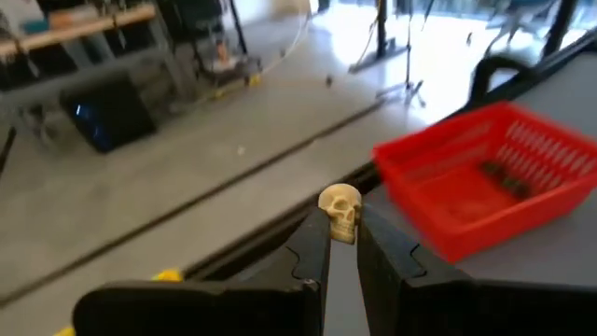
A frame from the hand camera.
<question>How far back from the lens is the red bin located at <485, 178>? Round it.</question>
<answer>About 1 ft</answer>
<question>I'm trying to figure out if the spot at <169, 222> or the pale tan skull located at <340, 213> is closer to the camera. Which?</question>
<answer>The pale tan skull located at <340, 213></answer>
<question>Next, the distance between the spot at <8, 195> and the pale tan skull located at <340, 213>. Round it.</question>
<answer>About 9 ft</answer>
